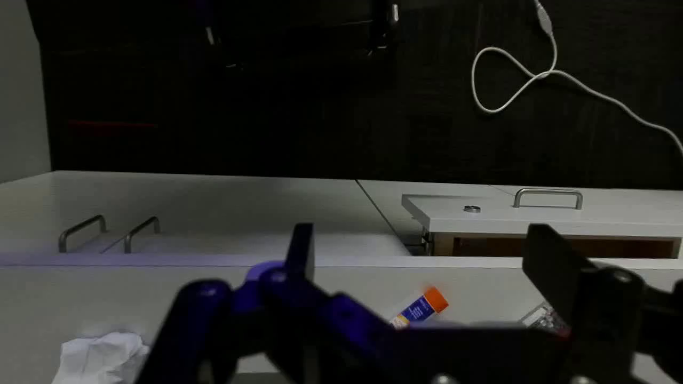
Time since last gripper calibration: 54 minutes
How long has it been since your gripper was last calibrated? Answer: It has been 54 minutes since my gripper was last calibrated.
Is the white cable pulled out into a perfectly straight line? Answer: No, the white cable curves and loops.
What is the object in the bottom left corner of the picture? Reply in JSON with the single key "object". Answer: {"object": "crumpled white tissue or paper"}
What's the as-the-crow-flies distance from the paper at [102, 357] to the point at [665, 108]? A rough figure will do. Answer: About 1633 millimetres, straight-line.
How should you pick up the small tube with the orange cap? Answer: Grip gently around its body.
What is the distance between the camera and the point at [430, 46]? A rough figure will do. Answer: That's 1203 millimetres.
Depth estimate for the point at [665, 108], please. A rough figure will do. Answer: 1282 millimetres.
Need to know the nearer one: the paper at [102, 357] or the point at [472, 69]. Answer: The paper at [102, 357], by the look of it.
